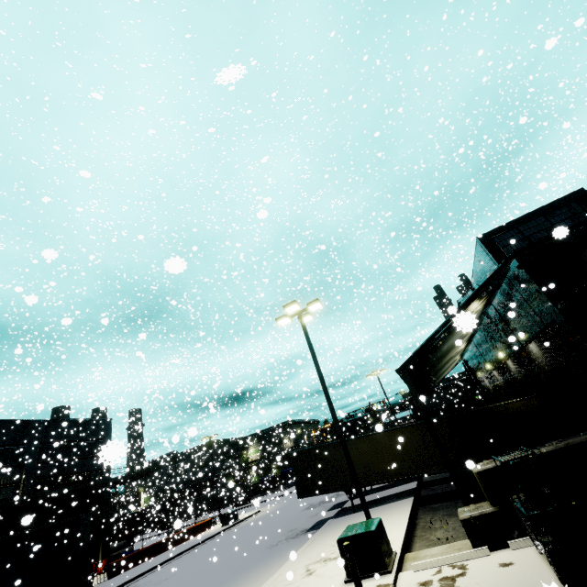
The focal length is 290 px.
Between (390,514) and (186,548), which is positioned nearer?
(390,514)

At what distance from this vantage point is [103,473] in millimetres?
33938

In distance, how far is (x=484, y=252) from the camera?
1538cm

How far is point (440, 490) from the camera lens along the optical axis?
1892 cm

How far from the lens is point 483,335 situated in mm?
20688

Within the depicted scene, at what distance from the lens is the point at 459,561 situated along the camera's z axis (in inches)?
323

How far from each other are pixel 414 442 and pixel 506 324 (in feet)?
28.3

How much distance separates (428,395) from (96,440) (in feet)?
227

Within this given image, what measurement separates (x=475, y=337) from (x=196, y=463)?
7816 cm

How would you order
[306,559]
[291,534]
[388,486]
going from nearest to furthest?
[306,559] < [291,534] < [388,486]

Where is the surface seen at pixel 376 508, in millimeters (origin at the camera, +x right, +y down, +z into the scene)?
(4777, 12378, 16891)

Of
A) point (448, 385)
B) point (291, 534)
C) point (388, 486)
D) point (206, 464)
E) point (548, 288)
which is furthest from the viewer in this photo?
point (206, 464)

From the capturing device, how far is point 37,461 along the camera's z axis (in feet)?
95.7

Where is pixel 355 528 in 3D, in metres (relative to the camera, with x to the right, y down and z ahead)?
(2.07, 7.86, 9.80)

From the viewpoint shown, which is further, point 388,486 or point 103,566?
point 103,566

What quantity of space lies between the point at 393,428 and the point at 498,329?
8702mm

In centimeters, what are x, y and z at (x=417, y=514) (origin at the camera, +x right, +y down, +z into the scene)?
(647, 1148, 1527)

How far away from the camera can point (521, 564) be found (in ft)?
23.4

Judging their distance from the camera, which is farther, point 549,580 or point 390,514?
point 390,514

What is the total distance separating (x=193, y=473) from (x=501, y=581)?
281ft

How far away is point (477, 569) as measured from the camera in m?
7.57

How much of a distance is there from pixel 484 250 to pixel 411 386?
8.81m

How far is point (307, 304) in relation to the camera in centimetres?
1443
